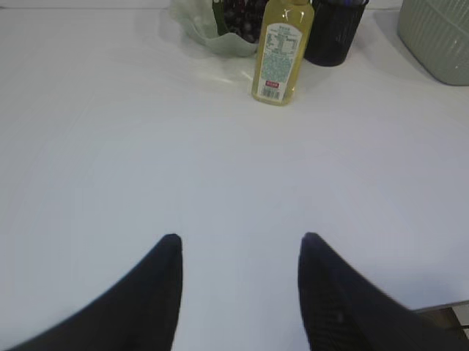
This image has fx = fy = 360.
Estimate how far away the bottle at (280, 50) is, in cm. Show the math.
True size ~ 5.8 cm
Opposite edges: (259, 46), (303, 55)
Size in the image = sqrt((303 - 259)**2 + (55 - 46)**2) = 45 px
Depth = focal length * true size / size in the image = 360 * 5.8 / 45 = 46.4 cm
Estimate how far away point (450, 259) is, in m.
0.391
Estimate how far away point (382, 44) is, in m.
0.654
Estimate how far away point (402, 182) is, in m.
0.452
